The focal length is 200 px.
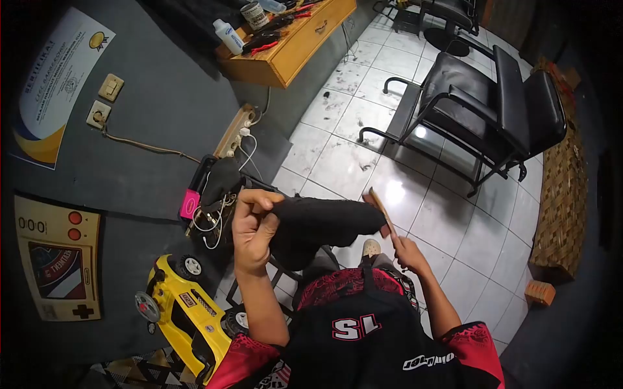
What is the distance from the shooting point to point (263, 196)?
0.213 meters

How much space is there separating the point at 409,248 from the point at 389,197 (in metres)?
0.866

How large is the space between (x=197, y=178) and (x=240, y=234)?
31.89 inches

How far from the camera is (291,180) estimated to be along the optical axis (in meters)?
1.482

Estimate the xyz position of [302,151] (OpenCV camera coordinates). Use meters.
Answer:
(-0.037, -0.358, 1.465)

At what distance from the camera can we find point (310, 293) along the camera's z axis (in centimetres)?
49.1

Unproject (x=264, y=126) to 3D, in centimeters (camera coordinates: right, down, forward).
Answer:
(-27.4, -46.2, 119.1)

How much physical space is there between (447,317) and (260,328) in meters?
0.381

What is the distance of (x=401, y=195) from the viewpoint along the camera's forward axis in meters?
1.205

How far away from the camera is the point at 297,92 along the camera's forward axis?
1313 mm

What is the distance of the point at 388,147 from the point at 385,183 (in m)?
0.250

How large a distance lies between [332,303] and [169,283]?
73.3cm

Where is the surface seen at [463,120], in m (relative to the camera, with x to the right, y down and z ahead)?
(0.655, -0.334, 0.598)

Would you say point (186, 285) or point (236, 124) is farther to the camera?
point (236, 124)

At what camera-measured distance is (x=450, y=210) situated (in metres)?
1.048

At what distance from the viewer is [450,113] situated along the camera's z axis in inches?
24.24

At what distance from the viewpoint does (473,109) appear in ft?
1.554

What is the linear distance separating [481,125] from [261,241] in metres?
0.954

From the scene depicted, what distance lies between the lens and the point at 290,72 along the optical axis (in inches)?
27.24
